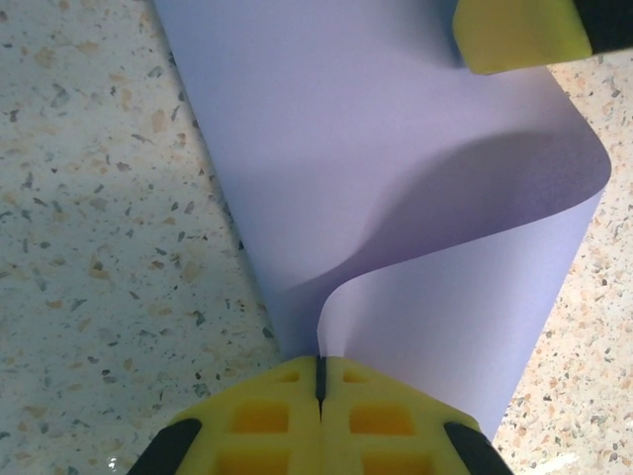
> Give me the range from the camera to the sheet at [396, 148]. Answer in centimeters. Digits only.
10.0
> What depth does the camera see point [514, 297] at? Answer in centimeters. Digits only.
10.4
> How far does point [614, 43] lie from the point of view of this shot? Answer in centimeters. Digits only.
6.2
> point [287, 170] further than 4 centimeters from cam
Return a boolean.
True
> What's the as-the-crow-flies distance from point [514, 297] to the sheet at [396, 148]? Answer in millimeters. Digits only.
52
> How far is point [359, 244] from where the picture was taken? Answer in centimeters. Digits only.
9.8
